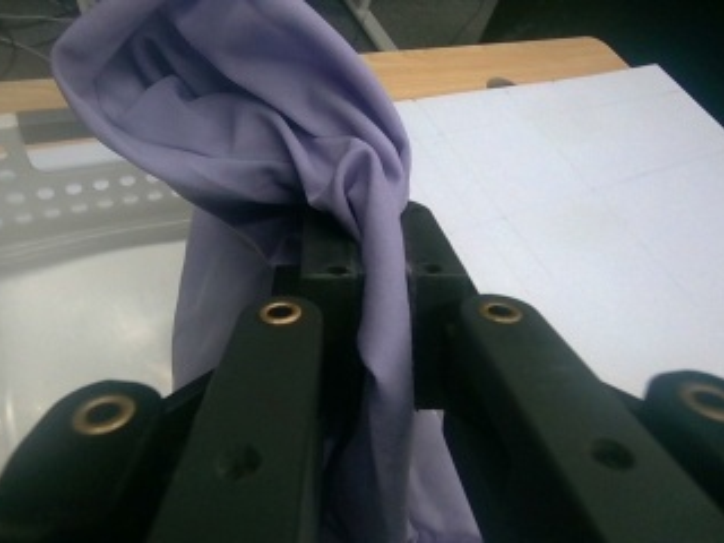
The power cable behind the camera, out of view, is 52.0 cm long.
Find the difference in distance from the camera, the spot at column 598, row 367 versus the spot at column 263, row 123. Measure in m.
Just about 0.249 m.
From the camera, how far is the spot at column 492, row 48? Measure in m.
Looks like 0.610 m.
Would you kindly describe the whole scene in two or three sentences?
A black gripper with brass-coloured rings at its joints is holding a crumpled light purple cloth. To the left is a pale plastic container with rows of holes along its side, and to the right is a large white sheet or board. Both appear to be on a light wooden table.
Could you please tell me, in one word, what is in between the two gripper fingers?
Cloth
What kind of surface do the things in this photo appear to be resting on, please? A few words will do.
A light wooden tabletop
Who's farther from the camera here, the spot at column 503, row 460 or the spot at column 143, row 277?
It's the spot at column 143, row 277.
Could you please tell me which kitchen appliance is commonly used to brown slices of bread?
A toaster
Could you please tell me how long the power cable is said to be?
52.0 cm
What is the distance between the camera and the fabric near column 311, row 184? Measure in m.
That's 0.104 m.
